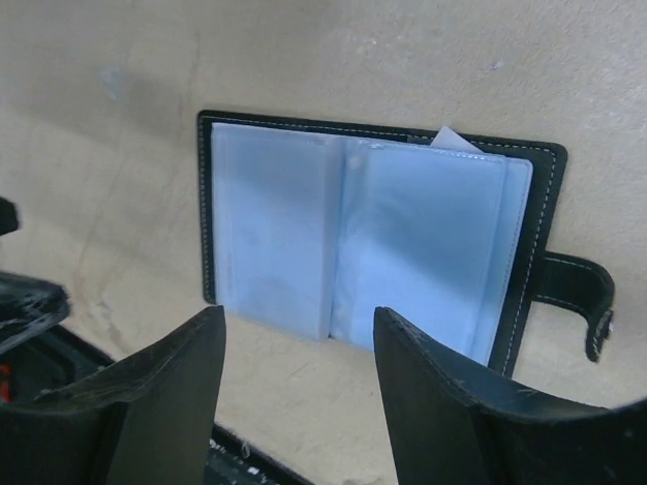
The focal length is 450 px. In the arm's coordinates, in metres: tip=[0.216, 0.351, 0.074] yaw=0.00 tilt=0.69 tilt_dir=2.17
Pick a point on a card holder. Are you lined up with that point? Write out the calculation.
Card holder: at (342, 206)
Where the gripper would land, going straight down: (354, 271)
Gap right in the image: about -0.006 m
Gap up in the image: about 0.029 m
Image right, in the arm's axes = (cos(yaw), sin(yaw)) = (cos(0.00), sin(0.00)) = (1.000, 0.000)
Image up, in the arm's axes = (-sin(yaw), cos(yaw)) = (0.000, 1.000)
Move = gap right * image right + gap up * image up = -0.006 * (1.000, 0.000) + 0.029 * (0.000, 1.000) = (-0.006, 0.029) m
Goal = tip + move = (0.216, 0.351) + (-0.006, 0.029) = (0.210, 0.380) m
Distance to move = sqrt((-0.006)^2 + 0.029^2) = 0.030 m
Lined up (within 0.02 m)? 0.030 >= 0.02, so no
